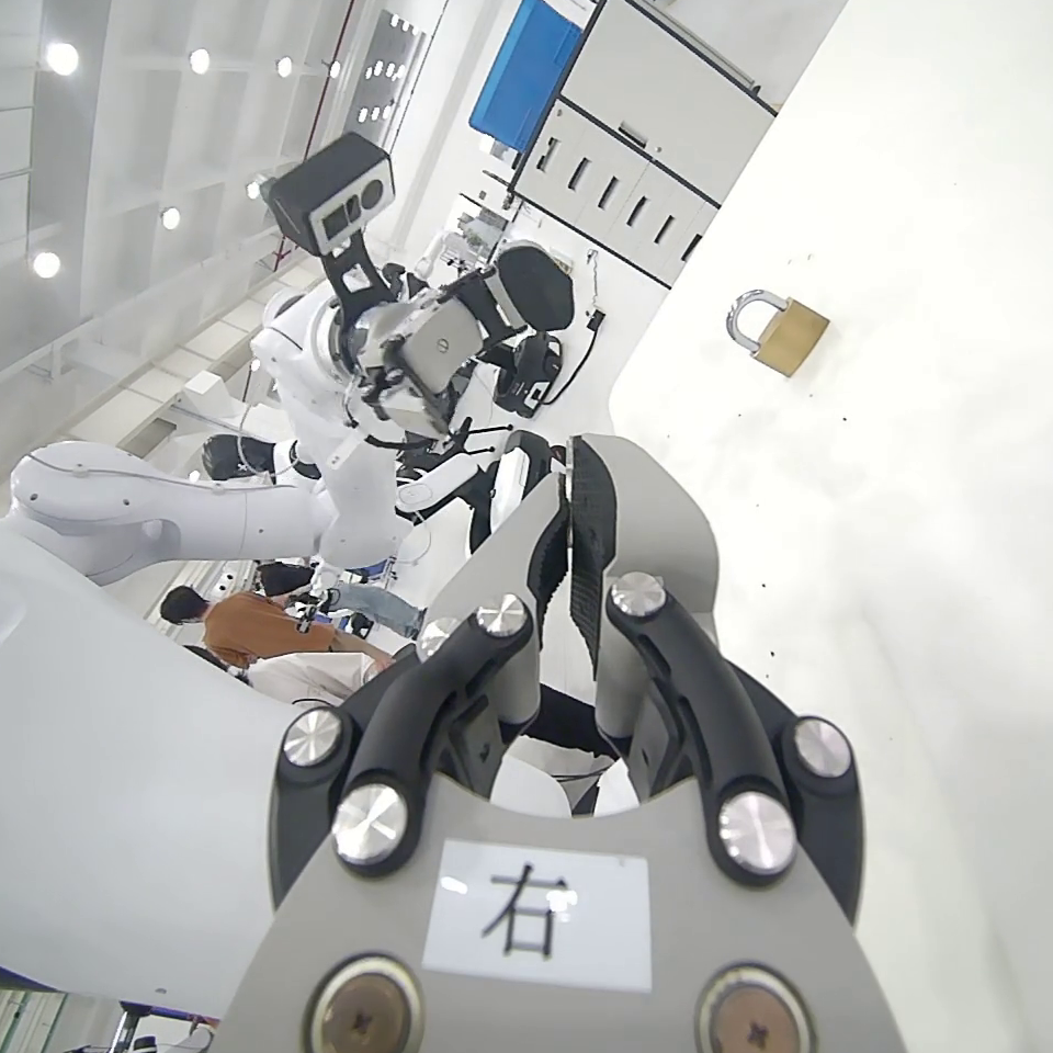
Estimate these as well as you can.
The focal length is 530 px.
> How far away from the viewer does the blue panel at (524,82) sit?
67.6 in
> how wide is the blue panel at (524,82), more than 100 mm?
yes
